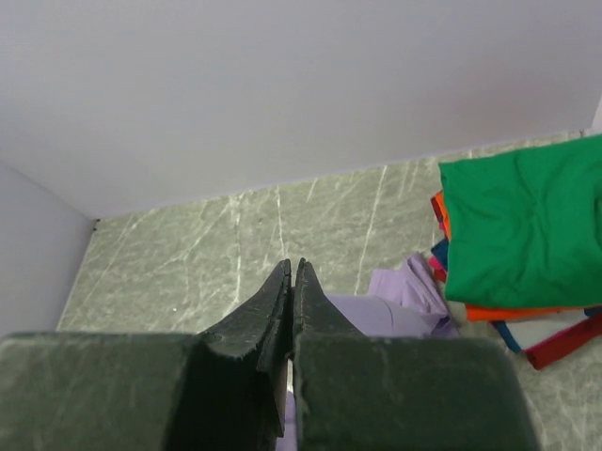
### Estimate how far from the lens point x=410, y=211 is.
Looks like 0.685 m.

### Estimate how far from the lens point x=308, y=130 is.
Looks like 0.696 m.

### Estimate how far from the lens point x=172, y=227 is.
Looks like 0.885 m.

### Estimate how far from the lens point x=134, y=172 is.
Looks like 0.834 m.

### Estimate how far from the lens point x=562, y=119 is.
Looks like 0.639 m.

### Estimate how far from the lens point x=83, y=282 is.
Looks like 0.900 m.

